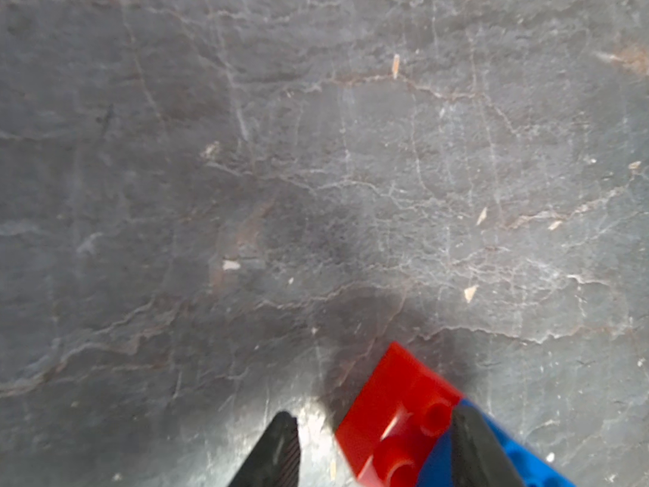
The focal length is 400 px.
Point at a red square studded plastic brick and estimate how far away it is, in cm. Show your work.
Pixel: (397, 419)
Endpoints: (356, 399), (432, 447)
Size in pixels = sqrt((432 - 356)^2 + (447 - 399)^2) = 90 px
True size ≈ 2.5 cm
Distance = focal length * true size / size in pixels = 400 * 2.5 / 90 = 11.1 cm
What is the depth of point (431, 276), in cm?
12.8
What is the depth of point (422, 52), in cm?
12.1
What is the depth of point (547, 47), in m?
0.14
